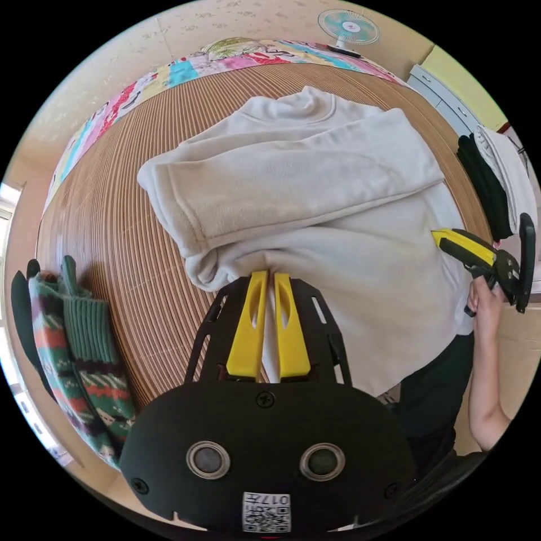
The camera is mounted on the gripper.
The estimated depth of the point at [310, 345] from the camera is seven centimetres.
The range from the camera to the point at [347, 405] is four centimetres.
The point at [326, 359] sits six centimetres from the camera.
